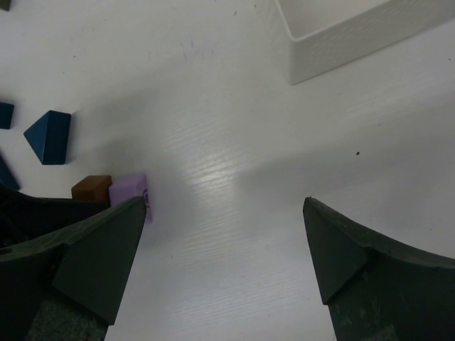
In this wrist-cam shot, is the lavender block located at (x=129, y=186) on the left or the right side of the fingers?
left

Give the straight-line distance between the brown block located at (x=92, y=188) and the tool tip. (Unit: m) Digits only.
0.172

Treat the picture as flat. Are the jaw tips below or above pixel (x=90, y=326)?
above

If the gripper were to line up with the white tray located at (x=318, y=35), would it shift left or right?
right

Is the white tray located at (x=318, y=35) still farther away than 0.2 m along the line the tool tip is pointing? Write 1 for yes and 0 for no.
0

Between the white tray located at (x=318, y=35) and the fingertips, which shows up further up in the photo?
the white tray located at (x=318, y=35)

